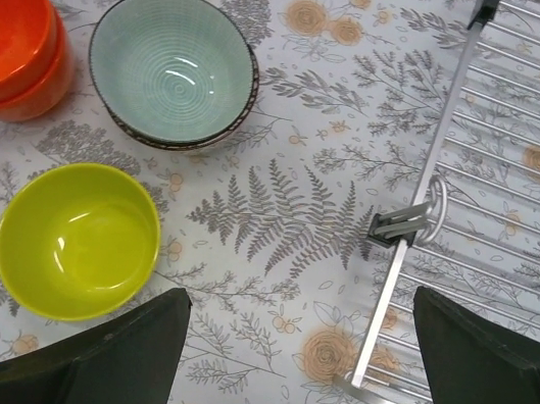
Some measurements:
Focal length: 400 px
> Please find the distance between the lime bowl seen at 78,236 and the gripper's fingertips. In millimeters, please. Roughly is fine. Leave out the unit.
250
> How far would the fingers have to move in a straight line to touch the rack seen at 532,137 in millimeters? Roughly is fine. Leave out the unit.
332
